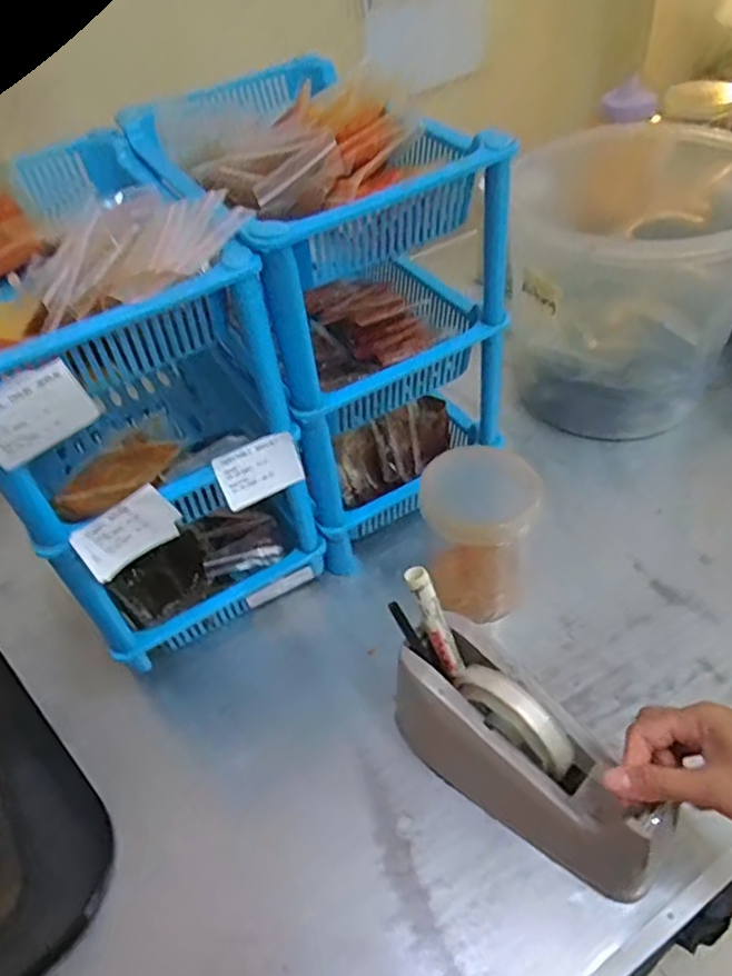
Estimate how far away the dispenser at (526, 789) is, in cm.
46.5
